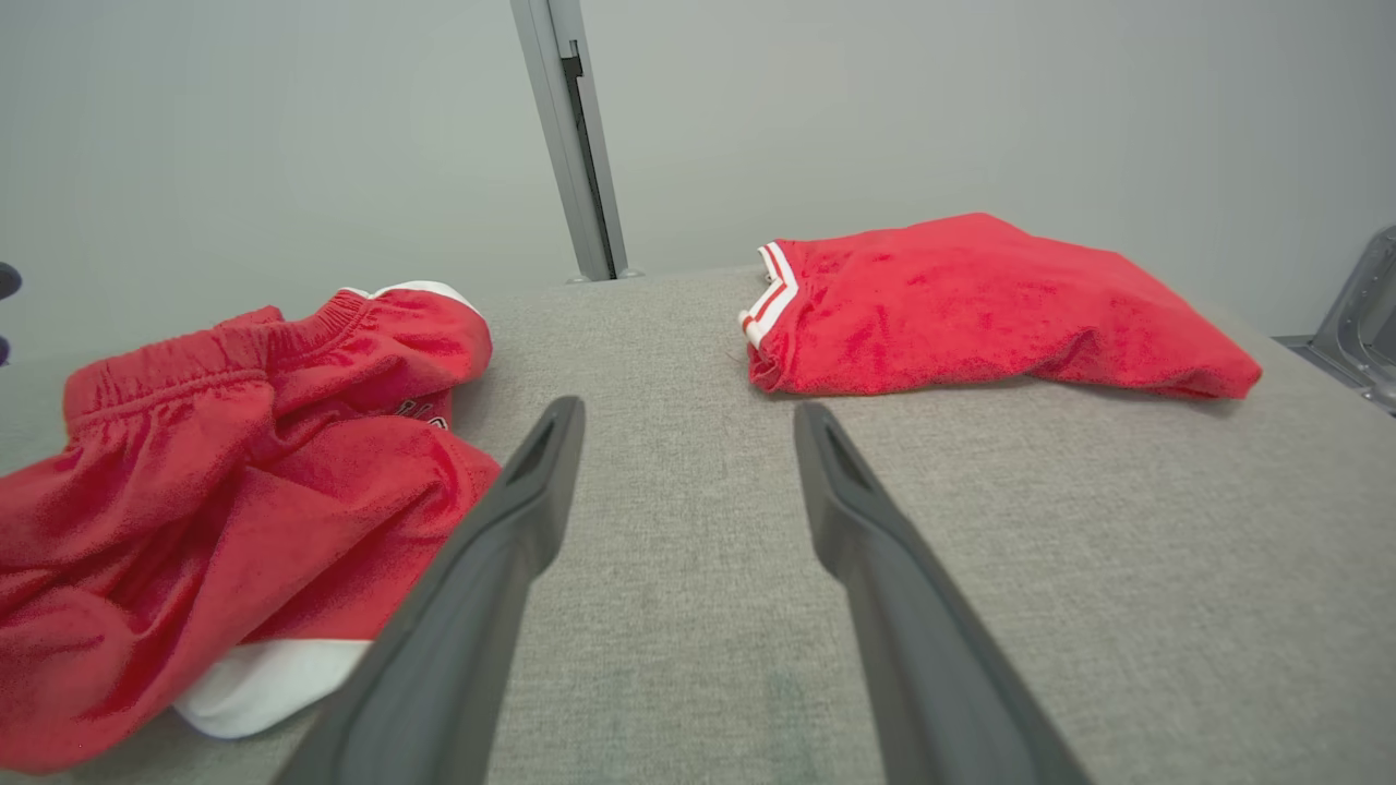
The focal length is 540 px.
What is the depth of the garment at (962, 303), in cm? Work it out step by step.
Physical span ≈ 20.4 cm
Endpoints: (756, 302), (1189, 306)
Apparent span = √((1189 − 756)² + (306 − 302)²) = 433 px
Depth = focal length × physical span ÷ apparent span = 540 × 20.4 ÷ 433 = 25.4 cm
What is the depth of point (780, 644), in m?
0.158
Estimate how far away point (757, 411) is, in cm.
24.3
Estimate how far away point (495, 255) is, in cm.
68.2
